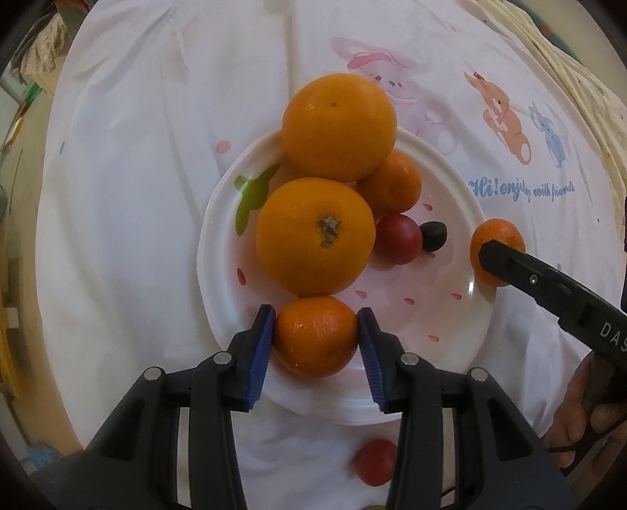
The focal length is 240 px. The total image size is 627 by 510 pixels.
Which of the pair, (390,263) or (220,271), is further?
(390,263)

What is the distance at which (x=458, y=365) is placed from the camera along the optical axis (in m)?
0.126

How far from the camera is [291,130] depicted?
11.2cm

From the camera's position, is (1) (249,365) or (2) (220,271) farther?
(2) (220,271)

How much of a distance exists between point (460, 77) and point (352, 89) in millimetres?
227

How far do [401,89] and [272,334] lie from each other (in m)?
0.227

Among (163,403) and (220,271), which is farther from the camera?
(220,271)

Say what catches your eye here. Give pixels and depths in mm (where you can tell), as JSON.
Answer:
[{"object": "white plate", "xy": [451, 345], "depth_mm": 138}, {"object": "small mandarin", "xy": [390, 183], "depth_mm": 136}, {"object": "red cherry tomato", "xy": [399, 239], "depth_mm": 139}, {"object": "loose cherry tomato", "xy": [375, 462]}, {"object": "dark grape", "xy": [433, 236], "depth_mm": 151}]

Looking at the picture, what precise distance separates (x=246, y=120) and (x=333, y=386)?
17.9 cm

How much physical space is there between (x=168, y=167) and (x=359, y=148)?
11.6cm

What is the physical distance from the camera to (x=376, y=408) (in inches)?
4.49

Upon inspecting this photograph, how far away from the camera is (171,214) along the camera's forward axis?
125 millimetres

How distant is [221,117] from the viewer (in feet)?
0.460

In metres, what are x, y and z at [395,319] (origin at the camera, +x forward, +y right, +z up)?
(0.152, 0.054, -0.046)

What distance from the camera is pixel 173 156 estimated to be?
12.8cm

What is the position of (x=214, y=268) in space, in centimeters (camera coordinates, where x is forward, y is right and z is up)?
(11.7, -5.2, -0.8)

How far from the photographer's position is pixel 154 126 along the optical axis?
0.125 m

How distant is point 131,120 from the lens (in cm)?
11.9
